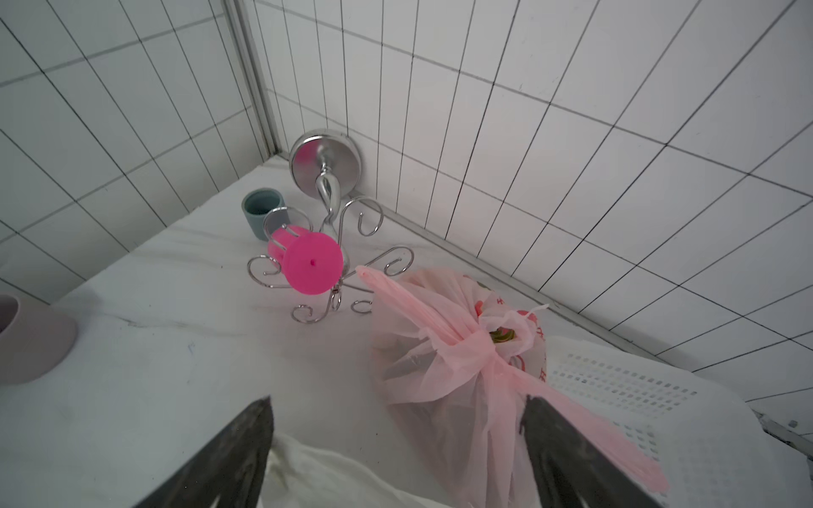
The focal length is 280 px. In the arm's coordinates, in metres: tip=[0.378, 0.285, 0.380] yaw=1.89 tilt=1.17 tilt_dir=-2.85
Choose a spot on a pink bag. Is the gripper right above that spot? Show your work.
Pink bag: at (463, 351)
Going straight down, the gripper lands at: (371, 489)
Error right in the image ≈ 0.077 m
Error up in the image ≈ 0.089 m
Image right, in the arm's axes = (cos(yaw), sin(yaw)) = (cos(1.89), sin(1.89)) = (-0.314, 0.949)
Image up, in the arm's axes = (-sin(yaw), cos(yaw)) = (-0.949, -0.314)
Move = error right * image right + error up * image up = 0.077 * (-0.314, 0.949) + 0.089 * (-0.949, -0.314) = (-0.109, 0.045) m
New position = tip + move = (0.378, 0.285) + (-0.109, 0.045) = (0.269, 0.330) m
Length of the move = sqrt((-0.109)^2 + 0.045^2) = 0.118 m
Lined up (within 0.02 m)? 0.118 >= 0.02, so no
